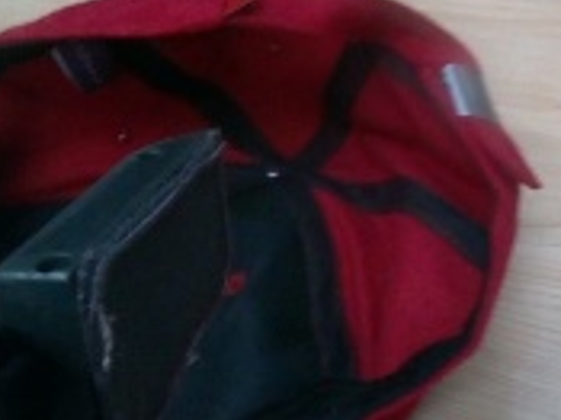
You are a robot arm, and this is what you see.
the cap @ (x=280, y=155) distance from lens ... 12 in
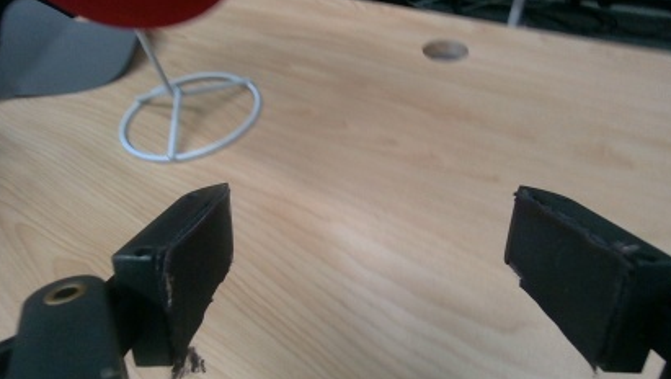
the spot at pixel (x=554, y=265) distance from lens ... 3 in
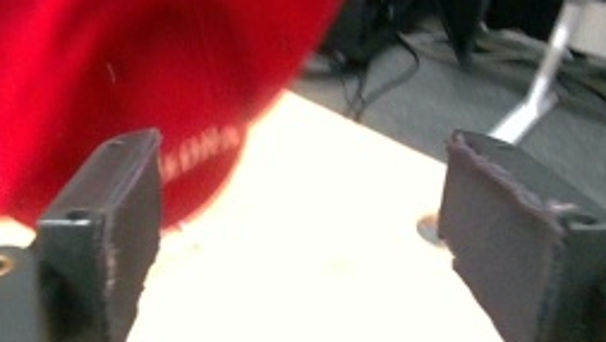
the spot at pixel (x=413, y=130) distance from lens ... 65 in
